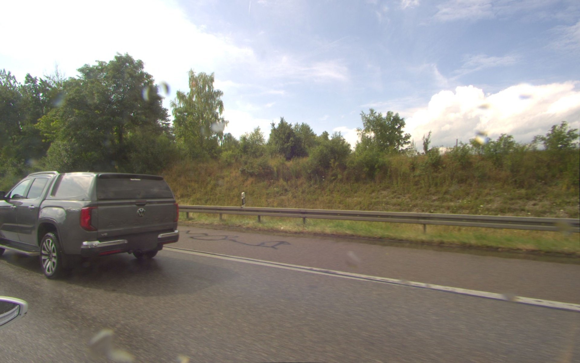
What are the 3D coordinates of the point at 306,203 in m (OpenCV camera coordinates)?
(0.92, 0.91, 16.98)

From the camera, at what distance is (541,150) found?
587 inches

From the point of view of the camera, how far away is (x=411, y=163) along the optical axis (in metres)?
16.7

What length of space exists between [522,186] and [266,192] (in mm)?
13464

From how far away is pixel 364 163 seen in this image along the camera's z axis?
17328 millimetres

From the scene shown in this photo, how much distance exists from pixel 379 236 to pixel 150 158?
21.0 meters

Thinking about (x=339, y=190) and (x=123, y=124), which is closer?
(x=339, y=190)

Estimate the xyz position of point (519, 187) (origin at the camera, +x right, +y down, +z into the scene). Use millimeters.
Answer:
(10441, 28, 13492)

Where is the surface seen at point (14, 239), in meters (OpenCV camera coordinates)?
(-5.73, 1.04, 6.15)

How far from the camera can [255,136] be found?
44.2 meters

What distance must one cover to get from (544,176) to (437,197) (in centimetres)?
450

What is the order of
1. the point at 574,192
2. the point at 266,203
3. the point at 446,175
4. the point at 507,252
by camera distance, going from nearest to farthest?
1. the point at 507,252
2. the point at 574,192
3. the point at 446,175
4. the point at 266,203

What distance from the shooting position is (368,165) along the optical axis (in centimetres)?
1763

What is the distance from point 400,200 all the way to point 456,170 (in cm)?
334

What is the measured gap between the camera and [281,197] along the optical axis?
1827 centimetres

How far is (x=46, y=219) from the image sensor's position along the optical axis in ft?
16.3

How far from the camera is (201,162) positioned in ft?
86.2

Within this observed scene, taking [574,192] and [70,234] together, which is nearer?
[70,234]

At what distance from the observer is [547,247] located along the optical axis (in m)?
6.86

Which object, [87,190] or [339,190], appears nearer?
[87,190]

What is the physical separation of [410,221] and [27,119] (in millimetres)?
45259

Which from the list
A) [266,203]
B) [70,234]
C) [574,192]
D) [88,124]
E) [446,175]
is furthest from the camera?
[88,124]

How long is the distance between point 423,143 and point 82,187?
113 ft
